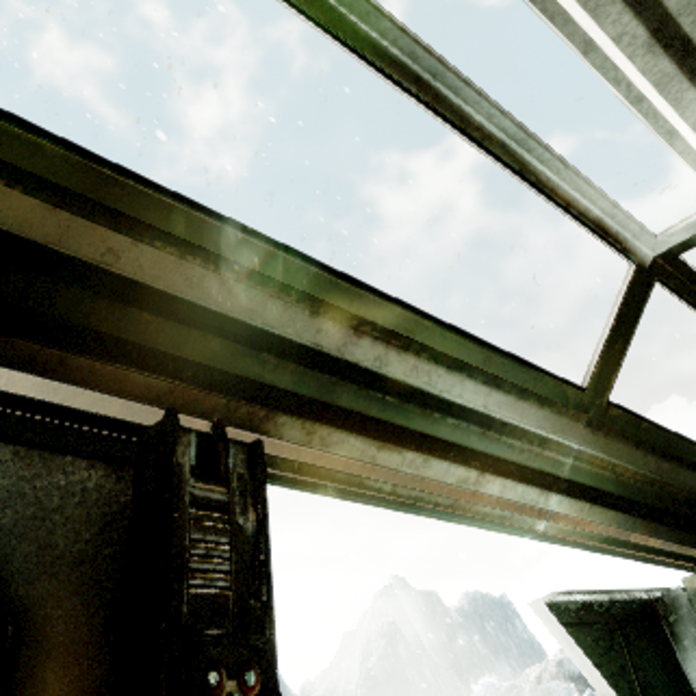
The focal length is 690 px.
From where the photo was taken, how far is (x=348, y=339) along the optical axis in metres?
2.17

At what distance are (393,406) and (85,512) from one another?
105cm

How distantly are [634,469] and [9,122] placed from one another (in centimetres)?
308

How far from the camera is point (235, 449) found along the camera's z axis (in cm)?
190

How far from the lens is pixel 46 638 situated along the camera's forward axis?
4.98 feet

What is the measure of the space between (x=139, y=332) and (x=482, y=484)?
1.55 metres

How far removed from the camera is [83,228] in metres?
1.60

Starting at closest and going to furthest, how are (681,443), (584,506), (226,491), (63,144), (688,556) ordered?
(63,144) < (226,491) < (584,506) < (681,443) < (688,556)

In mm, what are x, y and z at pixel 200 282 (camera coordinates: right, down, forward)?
(-390, -184, 1818)

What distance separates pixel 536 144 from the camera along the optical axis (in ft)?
7.67

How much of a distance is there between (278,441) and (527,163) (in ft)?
4.22

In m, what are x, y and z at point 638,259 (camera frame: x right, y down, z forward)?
(1.25, -0.40, 2.97)

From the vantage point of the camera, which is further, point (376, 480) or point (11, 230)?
point (376, 480)

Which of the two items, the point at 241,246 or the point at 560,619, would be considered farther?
the point at 560,619

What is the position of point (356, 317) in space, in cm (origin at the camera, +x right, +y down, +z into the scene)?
(3, -11, 216)

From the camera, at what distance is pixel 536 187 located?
2.47 meters

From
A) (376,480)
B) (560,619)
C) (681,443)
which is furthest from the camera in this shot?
(560,619)

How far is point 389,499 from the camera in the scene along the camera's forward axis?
2522mm

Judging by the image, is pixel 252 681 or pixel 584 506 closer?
pixel 252 681

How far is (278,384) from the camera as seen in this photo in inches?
81.5

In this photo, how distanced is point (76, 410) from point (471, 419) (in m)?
1.43

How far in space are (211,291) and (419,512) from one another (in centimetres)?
129

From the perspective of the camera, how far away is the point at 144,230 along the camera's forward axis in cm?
168
